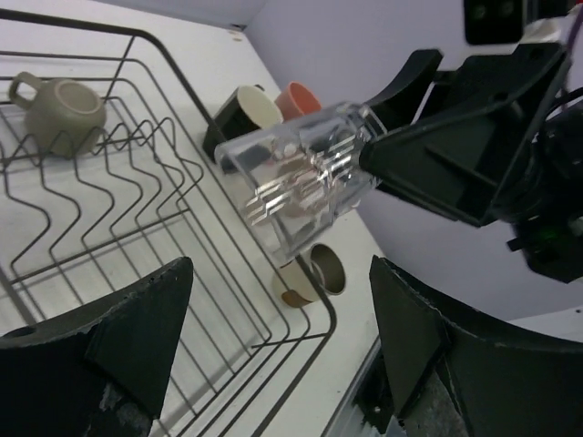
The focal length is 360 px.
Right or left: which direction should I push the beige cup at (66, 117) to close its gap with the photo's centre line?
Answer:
right
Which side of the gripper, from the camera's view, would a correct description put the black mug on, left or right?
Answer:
left
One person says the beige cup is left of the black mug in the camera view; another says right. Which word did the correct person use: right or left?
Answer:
left
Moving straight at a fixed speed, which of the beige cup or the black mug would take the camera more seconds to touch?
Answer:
the black mug
